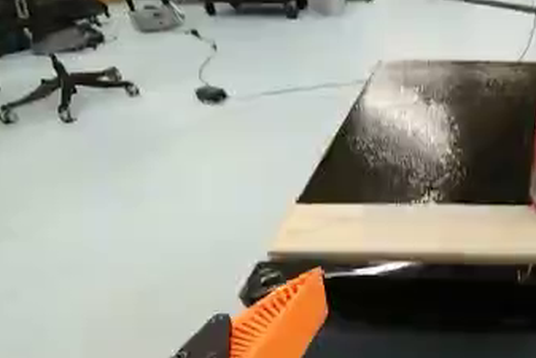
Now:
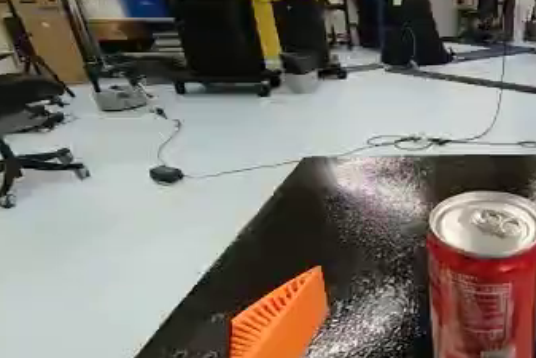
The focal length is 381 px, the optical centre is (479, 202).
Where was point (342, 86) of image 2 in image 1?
[370, 9]
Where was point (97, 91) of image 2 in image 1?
[133, 10]
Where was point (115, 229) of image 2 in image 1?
[172, 144]
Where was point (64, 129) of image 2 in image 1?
[107, 49]
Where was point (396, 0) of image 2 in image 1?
out of view
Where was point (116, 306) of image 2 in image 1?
[186, 210]
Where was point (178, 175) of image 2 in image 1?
[223, 95]
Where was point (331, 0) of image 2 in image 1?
out of view
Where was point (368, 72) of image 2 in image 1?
out of view
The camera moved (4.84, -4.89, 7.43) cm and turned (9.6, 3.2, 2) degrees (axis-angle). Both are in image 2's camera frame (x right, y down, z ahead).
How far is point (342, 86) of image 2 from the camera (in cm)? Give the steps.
In image 1: (370, 9)
Lens distortion: small
Corrected for the turn = (370, 9) rotated by (-9.6, -3.2, -2) degrees = (349, 85)
Parallax in x = 349 − 342 = 7 px, too small to triangulate
Depth ≈ 431.4 cm
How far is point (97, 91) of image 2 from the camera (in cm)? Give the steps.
In image 1: (133, 10)
Lens distortion: too large to triangulate
Depth ≈ 314.6 cm
